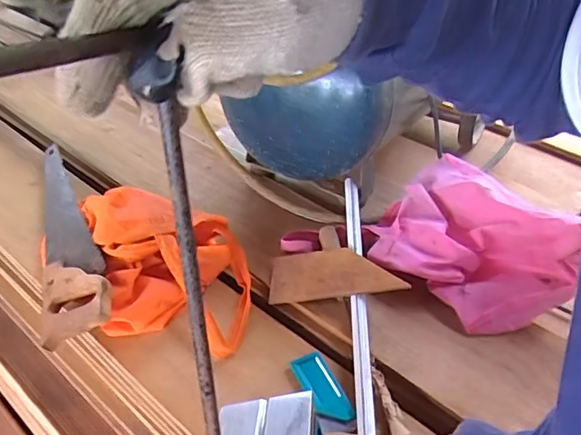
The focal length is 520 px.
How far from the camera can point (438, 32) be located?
0.868 ft

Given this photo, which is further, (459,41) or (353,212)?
(353,212)

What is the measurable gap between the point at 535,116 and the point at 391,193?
1.956ft

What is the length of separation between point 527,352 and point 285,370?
0.31 meters

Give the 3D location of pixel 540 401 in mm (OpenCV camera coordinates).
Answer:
(294, 216, 612)

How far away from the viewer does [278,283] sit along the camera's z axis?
75.7 centimetres

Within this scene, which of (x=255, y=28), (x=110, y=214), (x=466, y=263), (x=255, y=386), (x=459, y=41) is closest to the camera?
(x=255, y=28)

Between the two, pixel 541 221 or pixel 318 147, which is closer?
pixel 541 221

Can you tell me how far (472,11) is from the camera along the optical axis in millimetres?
271

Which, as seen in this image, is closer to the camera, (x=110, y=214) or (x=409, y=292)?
(x=409, y=292)

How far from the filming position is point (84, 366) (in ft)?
2.52

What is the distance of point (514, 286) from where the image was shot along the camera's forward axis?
2.272 feet

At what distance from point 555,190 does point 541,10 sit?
830 millimetres

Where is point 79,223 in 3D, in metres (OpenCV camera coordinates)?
(-0.334, 0.009, 0.826)

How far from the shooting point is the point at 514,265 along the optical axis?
71.4cm

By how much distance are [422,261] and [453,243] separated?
51 mm

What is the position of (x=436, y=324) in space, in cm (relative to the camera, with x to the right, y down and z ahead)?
(19.6, 14.4, 70.2)

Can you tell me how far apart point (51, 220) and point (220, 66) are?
2.524 feet

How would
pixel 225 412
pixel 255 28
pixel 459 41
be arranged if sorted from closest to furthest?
pixel 255 28 → pixel 459 41 → pixel 225 412

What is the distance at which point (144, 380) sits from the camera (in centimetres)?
67.4

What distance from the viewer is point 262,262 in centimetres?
80.0

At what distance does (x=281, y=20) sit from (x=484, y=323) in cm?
59.0

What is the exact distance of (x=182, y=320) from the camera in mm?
720
